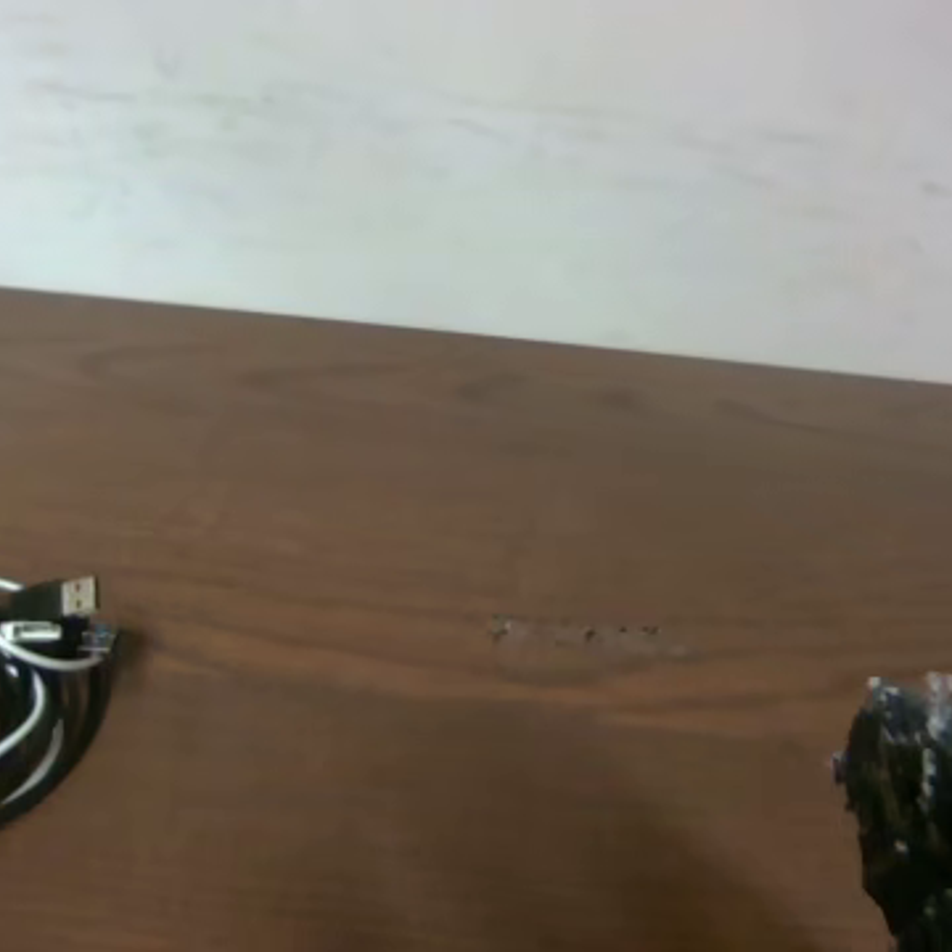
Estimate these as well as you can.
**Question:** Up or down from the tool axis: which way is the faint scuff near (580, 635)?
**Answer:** Down.

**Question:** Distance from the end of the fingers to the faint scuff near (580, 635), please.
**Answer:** About 270mm.

